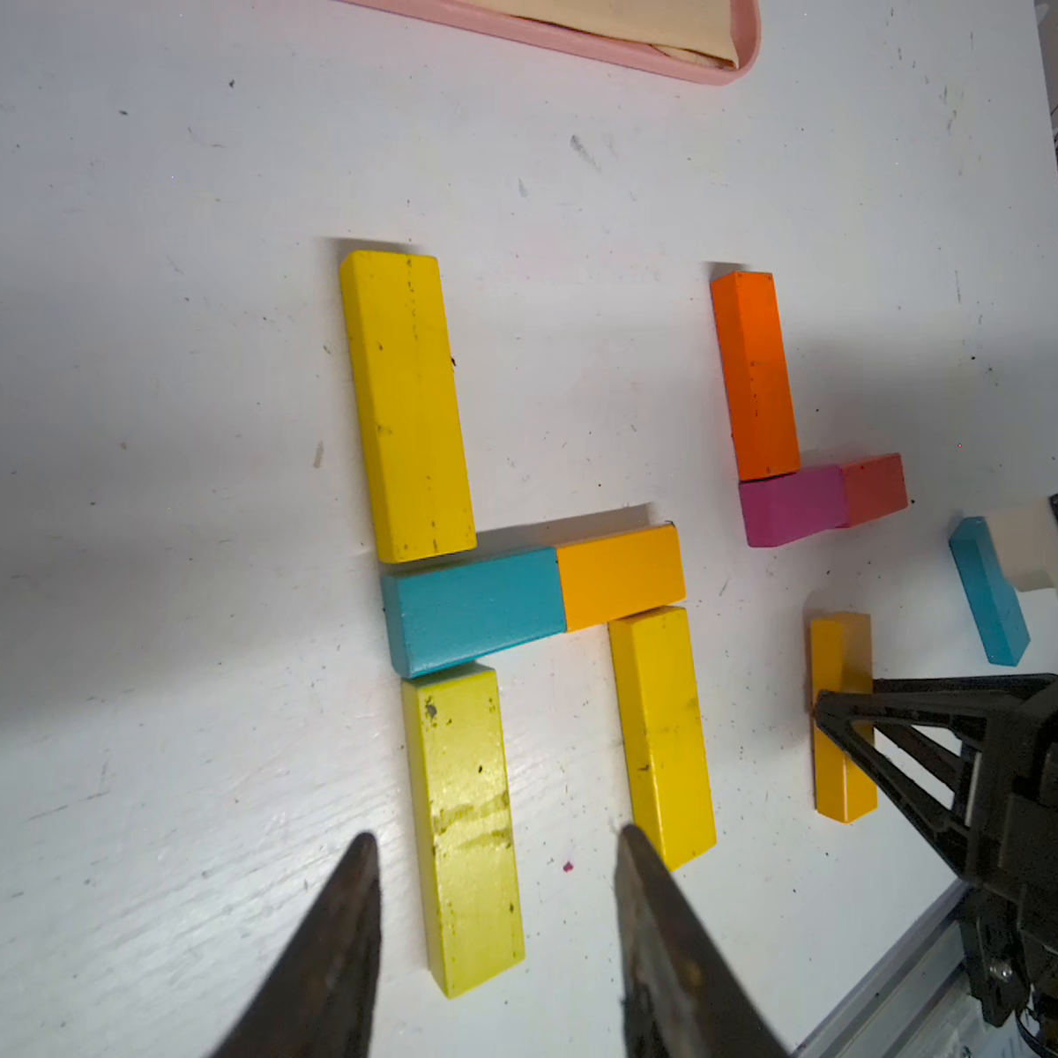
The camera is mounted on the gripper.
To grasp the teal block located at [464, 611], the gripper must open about 2.9 centimetres.
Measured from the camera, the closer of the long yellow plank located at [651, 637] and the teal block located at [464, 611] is the teal block.
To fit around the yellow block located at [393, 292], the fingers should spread 3.1 centimetres.
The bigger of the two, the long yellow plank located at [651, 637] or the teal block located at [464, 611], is the long yellow plank.
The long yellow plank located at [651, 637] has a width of 3.3 centimetres.
